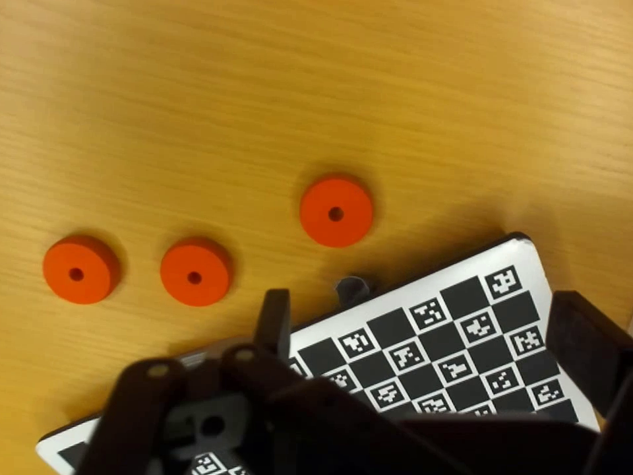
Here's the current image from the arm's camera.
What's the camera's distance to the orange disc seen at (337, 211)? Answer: 23.7 cm
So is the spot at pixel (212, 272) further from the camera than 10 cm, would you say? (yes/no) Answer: yes
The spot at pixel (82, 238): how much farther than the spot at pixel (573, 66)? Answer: 3.7 cm
